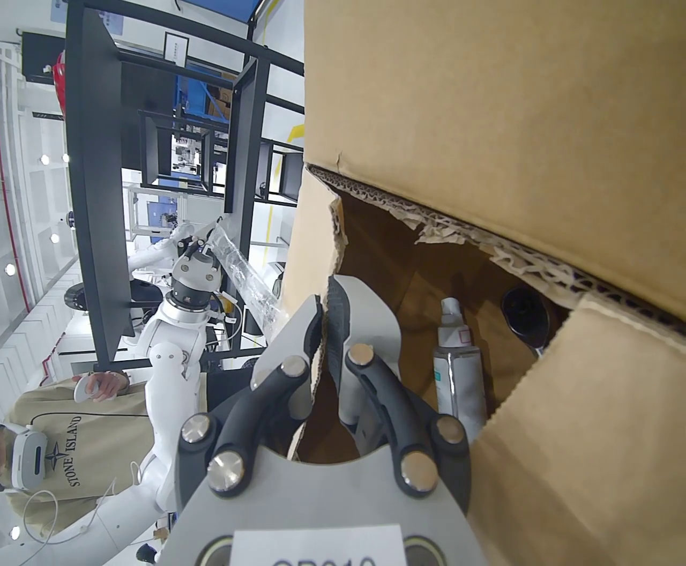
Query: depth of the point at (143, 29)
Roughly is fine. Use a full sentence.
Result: The range from the camera to the point at (143, 29) is 2417 mm.
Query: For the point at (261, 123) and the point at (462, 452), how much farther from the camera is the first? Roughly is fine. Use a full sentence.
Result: From the camera, the point at (261, 123) is more distant than the point at (462, 452) by 488 mm.
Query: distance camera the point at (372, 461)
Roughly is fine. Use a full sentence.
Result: The camera is separated from the point at (372, 461) by 61 mm.
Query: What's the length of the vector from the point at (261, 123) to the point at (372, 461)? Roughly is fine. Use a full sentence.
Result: The distance of the point at (261, 123) from the point at (372, 461) is about 648 mm.
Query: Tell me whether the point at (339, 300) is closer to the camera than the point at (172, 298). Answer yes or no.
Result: Yes.
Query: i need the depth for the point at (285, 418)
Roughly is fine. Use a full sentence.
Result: The point at (285, 418) has a depth from the camera of 75 mm.
